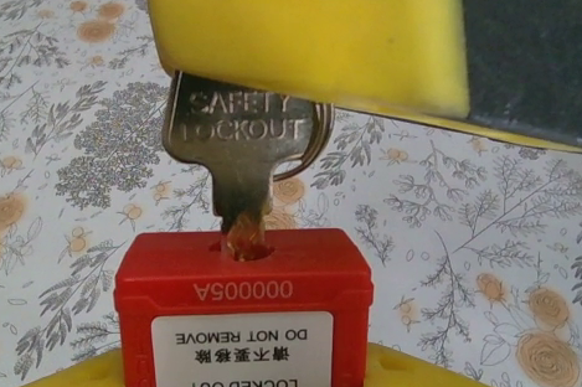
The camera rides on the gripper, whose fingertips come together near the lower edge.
Query: Are my fingertips within 2cm of the key at (236, 130)?
Result: No
Query: How far above or below the gripper's pointing line does the red lock at (245, 323) sit in the in-hand camera in cm?
Result: up: 2.2
Query: Find the distance between the red lock at (245, 323) and the camera. I need it in cm. Just the number.
Result: 7.3
